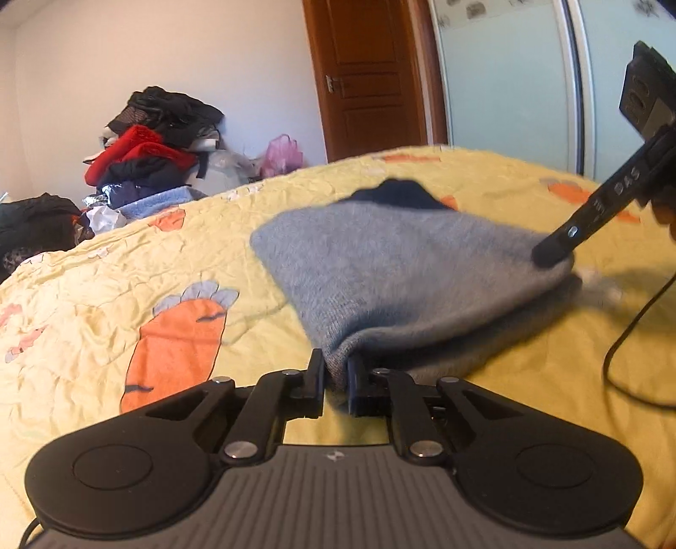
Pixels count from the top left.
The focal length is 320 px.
The distance between the lens and the spot at pixel [404, 362] is 15 centimeters.
From the lens, the spot at pixel [390, 129] is about 238 centimeters away.
From the spot at pixel [404, 362] to the spot at pixel [137, 421] it is 12 centimeters.
